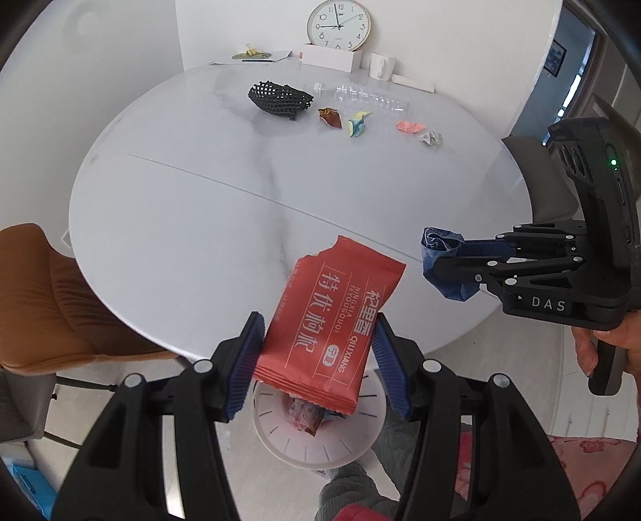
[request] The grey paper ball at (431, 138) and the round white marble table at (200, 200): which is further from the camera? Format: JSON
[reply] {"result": "grey paper ball"}
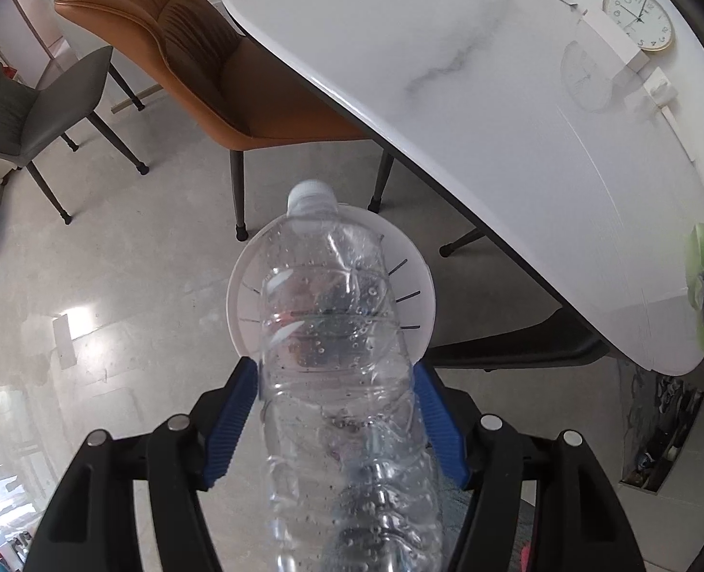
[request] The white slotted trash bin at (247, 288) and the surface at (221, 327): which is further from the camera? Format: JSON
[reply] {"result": "surface at (221, 327)"}
